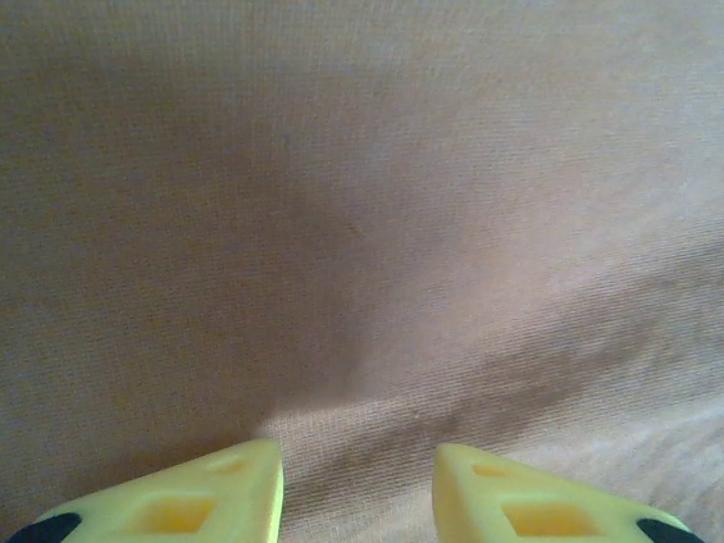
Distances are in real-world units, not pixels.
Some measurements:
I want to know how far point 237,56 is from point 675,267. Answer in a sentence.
It's about 0.116 m.
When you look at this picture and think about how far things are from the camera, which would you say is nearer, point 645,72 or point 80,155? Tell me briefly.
point 80,155
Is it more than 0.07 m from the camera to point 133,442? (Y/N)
Y.
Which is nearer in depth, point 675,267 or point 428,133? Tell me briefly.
Should be point 428,133.
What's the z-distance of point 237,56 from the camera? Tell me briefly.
Roughly 0.082 m from the viewpoint.
